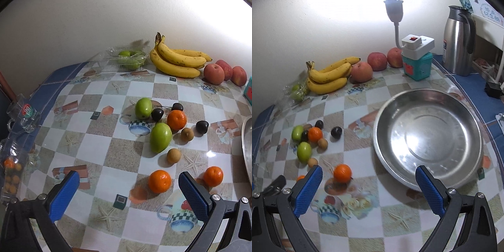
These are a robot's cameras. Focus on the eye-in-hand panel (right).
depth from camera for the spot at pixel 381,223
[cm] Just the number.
15.5
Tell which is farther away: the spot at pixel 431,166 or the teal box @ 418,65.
teal box @ 418,65
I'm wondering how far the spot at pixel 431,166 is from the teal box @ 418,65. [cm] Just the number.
26.5
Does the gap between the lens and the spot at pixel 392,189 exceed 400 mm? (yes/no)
no
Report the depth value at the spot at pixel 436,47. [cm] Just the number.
42.2
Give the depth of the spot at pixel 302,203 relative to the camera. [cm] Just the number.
5.8
